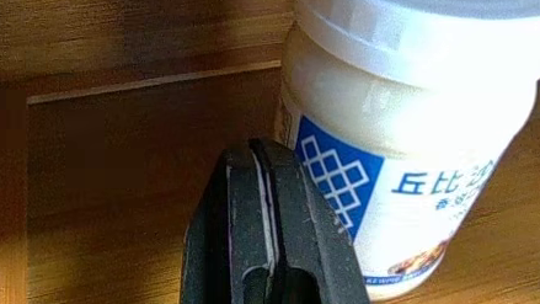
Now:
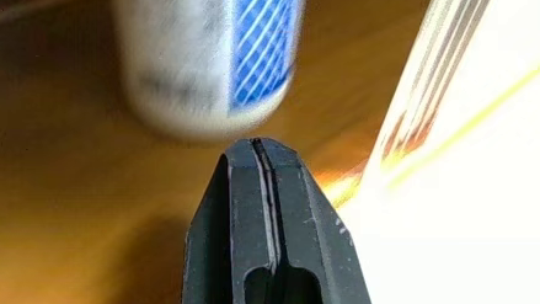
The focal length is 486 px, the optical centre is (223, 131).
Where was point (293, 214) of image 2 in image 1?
on the gripper
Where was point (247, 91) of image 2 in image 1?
moved
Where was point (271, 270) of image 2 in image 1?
on the gripper
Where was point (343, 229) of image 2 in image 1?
on the gripper
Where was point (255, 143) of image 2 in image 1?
on the gripper
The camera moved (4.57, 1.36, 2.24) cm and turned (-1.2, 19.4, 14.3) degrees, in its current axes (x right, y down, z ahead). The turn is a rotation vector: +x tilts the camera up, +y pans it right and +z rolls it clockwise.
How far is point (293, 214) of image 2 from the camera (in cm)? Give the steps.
Match in image 1: it moves with the camera, so can't triangulate
Depth by eye ≈ 7.9 cm
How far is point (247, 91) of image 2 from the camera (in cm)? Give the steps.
Match in image 1: it moved, so can't triangulate
Depth by eye ≈ 15.1 cm
